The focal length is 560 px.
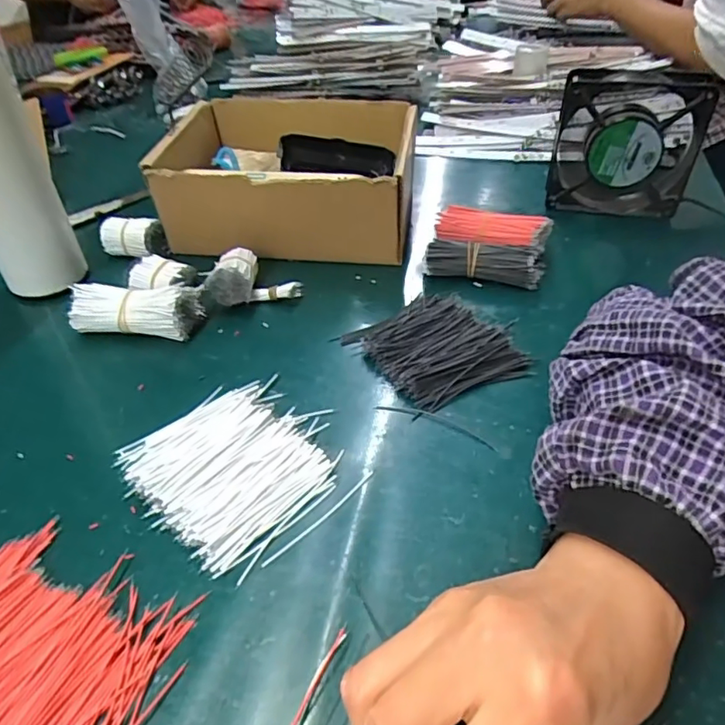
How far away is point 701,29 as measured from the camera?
796 millimetres

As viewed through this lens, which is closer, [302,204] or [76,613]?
[76,613]

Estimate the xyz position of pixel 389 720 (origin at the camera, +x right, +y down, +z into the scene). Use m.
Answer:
(0.009, 0.115, 0.178)

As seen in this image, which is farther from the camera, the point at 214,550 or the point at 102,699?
the point at 214,550

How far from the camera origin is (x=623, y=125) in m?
0.472

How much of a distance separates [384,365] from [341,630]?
0.582 feet

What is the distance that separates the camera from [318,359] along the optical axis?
1.324ft

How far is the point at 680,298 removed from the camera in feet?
1.003

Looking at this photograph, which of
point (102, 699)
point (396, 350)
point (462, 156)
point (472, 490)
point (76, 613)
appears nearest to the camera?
point (102, 699)

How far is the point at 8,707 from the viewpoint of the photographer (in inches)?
9.13

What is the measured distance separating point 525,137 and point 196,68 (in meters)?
0.524

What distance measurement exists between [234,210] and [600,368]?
313 mm

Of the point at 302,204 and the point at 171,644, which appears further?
the point at 302,204

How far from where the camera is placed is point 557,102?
0.643m

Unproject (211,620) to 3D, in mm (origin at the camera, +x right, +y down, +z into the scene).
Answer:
(-72, 122, 265)

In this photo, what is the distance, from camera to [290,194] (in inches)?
17.40

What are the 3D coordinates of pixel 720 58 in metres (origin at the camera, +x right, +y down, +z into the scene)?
(0.528, -0.448, 0.820)

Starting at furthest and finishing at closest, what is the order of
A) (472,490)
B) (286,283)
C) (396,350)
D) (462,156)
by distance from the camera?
(462,156) > (286,283) > (396,350) > (472,490)

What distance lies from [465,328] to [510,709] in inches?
10.76

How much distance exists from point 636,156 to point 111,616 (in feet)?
1.705

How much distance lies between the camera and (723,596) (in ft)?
0.864

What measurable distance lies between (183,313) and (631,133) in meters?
0.400

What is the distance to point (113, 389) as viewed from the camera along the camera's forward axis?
38.7cm
